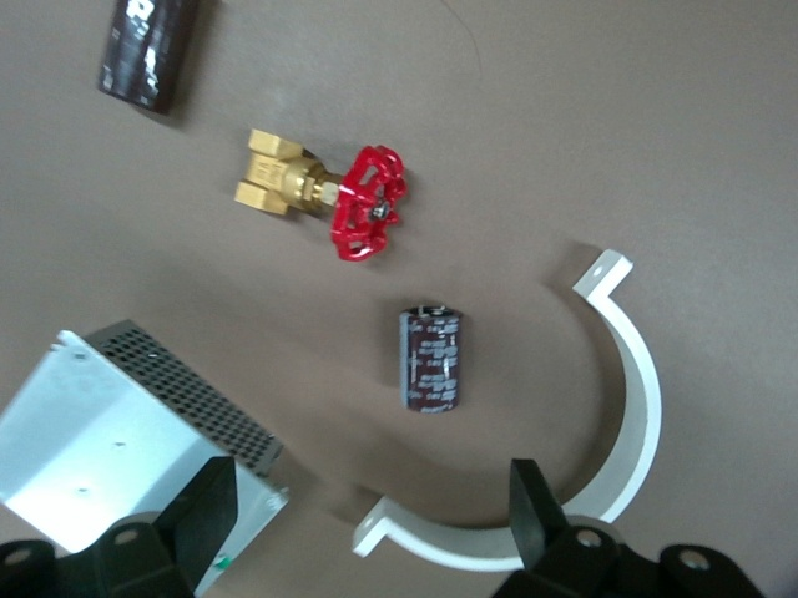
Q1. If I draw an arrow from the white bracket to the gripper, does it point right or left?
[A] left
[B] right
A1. [A] left

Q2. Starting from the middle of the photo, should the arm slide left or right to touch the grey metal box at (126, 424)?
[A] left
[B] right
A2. [A] left

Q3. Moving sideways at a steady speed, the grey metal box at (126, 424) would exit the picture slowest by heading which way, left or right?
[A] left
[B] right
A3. [B] right

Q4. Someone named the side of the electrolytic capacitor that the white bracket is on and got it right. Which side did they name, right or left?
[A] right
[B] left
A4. [A] right

